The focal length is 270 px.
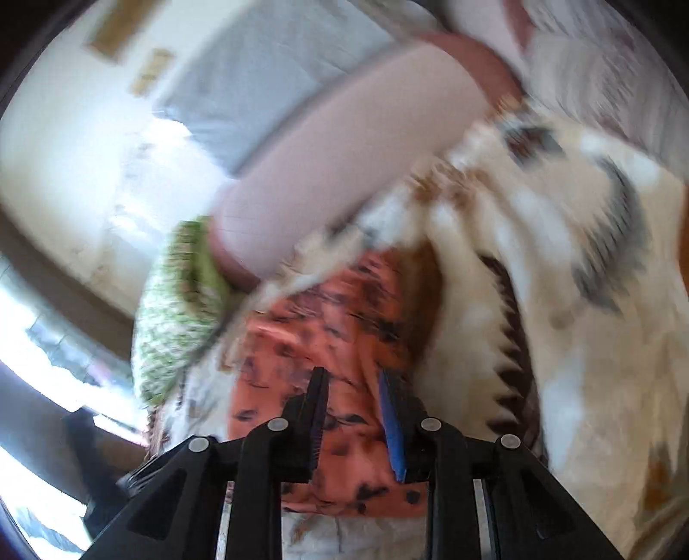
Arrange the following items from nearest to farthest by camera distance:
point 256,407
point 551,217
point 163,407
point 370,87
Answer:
1. point 551,217
2. point 256,407
3. point 370,87
4. point 163,407

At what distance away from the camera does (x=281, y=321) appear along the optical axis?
12.06 inches

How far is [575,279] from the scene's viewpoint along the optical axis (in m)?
0.126

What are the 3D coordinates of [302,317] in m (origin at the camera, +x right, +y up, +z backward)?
(-0.052, -0.016, -0.286)

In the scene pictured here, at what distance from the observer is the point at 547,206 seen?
0.573ft

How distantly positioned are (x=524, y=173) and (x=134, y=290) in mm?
1512

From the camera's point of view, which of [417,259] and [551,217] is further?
[417,259]

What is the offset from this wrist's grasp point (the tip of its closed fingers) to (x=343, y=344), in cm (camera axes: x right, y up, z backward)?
(-0.6, 0.3, -8.0)

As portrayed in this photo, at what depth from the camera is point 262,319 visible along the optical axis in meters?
0.331

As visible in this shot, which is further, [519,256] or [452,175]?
[452,175]

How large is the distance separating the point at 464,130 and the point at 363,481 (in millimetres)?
512

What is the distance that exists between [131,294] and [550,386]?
155.4cm

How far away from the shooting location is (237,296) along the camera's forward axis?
0.619 meters

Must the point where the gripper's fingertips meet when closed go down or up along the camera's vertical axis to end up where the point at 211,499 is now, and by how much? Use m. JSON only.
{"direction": "down", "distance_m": 0.017}

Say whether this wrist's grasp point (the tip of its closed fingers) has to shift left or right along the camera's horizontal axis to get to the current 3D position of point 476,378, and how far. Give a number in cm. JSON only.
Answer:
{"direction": "right", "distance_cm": 9.3}

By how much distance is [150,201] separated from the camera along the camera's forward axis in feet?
2.311

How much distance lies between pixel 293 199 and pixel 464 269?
0.369m

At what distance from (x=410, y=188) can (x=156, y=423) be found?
94.1cm

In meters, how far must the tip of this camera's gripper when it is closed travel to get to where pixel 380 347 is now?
0.073

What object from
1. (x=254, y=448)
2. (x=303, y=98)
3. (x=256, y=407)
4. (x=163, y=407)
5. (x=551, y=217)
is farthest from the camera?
(x=163, y=407)

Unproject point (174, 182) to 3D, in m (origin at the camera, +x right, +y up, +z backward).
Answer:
(-0.585, 0.404, -0.673)

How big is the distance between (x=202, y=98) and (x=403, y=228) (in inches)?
23.44

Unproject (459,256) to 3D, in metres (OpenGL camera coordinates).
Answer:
(0.105, 0.045, -0.235)

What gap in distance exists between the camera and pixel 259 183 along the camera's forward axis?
482mm

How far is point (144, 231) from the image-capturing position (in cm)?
78.9

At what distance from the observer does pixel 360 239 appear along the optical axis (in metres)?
0.376

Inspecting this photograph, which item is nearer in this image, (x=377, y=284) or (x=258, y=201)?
(x=377, y=284)
